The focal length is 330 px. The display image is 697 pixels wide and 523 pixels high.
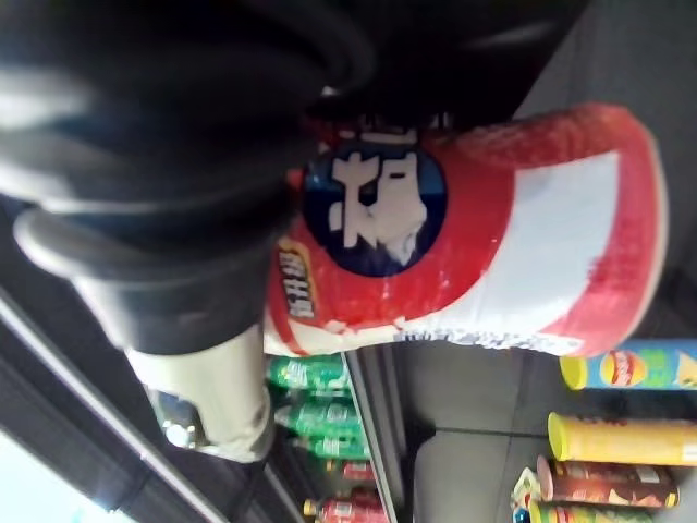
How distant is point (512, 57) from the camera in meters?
0.081

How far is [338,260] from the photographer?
3.07 inches

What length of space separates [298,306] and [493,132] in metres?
0.063

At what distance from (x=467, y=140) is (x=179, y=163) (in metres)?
0.065

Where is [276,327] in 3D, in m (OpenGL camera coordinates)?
(-0.016, -0.014, -0.085)

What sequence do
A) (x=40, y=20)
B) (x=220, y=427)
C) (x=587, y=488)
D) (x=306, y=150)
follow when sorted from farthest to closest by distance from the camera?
(x=587, y=488)
(x=220, y=427)
(x=306, y=150)
(x=40, y=20)

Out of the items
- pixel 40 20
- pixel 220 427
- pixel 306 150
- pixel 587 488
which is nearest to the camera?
pixel 40 20

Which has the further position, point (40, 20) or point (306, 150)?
point (306, 150)

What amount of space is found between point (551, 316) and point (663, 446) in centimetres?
53.3

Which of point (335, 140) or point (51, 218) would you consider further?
point (335, 140)

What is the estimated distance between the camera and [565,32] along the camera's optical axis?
7.6cm

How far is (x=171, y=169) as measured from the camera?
47 millimetres

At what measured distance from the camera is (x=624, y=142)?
69mm

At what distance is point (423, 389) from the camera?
2.410ft

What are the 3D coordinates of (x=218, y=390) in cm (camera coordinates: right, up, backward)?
(-2.8, -2.8, -7.7)

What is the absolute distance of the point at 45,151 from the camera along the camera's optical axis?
0.143 ft

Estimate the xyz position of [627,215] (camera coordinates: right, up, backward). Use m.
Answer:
(0.060, 0.012, -0.068)

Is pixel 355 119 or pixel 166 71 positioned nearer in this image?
pixel 166 71

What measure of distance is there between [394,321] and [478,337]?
2.1cm

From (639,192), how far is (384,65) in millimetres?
64

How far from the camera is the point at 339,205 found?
7.6 cm

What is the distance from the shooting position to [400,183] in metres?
0.076
